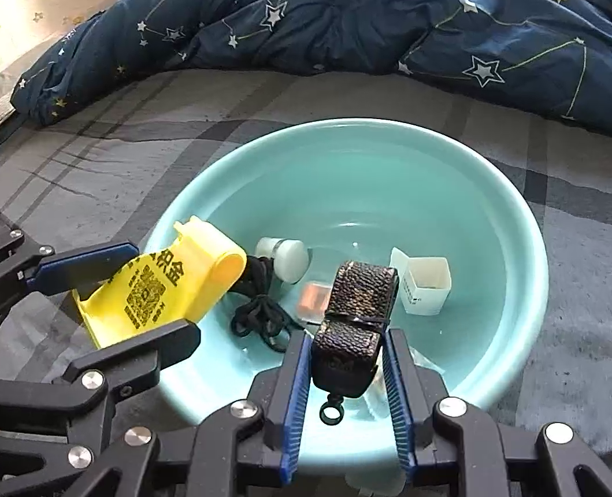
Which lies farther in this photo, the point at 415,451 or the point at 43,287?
the point at 43,287

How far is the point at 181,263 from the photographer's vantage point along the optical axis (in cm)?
14.0

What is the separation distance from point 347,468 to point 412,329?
151mm

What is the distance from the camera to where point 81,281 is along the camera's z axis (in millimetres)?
148

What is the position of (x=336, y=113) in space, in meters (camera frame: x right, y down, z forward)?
(0.038, -0.186, 0.465)

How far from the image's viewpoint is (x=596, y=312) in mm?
228

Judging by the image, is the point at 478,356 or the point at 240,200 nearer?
the point at 478,356

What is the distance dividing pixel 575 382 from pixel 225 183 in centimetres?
33.1

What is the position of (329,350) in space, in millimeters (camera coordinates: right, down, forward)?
(7, 33, 112)

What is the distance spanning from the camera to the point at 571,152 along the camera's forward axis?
35.3 centimetres

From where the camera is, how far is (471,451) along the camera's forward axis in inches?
2.36

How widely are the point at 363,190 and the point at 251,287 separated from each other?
0.131 meters

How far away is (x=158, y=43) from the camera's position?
2.023 feet

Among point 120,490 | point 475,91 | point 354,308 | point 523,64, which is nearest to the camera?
point 120,490

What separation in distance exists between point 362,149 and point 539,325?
0.208 meters

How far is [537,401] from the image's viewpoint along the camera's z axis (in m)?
0.203

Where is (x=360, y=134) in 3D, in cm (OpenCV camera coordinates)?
(4.6, -9.9, 29.5)

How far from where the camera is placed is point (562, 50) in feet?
1.027

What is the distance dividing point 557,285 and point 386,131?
205mm

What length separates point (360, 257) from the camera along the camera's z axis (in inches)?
12.40

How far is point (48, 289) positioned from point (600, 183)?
51.3cm

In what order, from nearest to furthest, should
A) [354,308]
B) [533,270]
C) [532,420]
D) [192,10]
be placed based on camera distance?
1. [354,308]
2. [533,270]
3. [532,420]
4. [192,10]

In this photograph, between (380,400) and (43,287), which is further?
(380,400)
